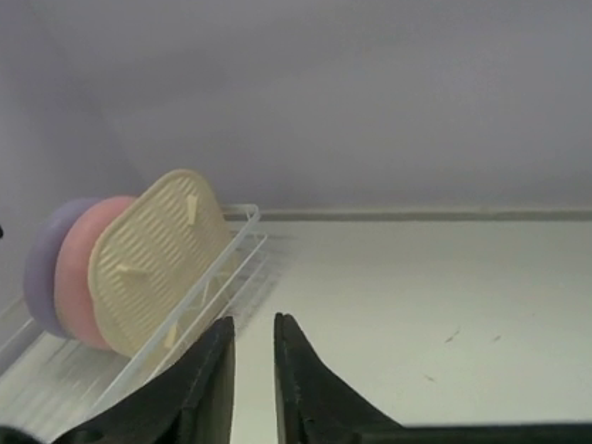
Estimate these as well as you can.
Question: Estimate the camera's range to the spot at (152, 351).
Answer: 62.0cm.

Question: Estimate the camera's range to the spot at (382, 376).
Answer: 54.3cm.

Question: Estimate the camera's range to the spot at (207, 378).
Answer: 10.0cm.

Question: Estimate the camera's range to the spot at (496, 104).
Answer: 63.7cm.

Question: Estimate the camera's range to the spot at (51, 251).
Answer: 66.5cm.

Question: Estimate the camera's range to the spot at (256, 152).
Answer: 86.5cm.

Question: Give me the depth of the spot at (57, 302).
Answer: 64.0cm.

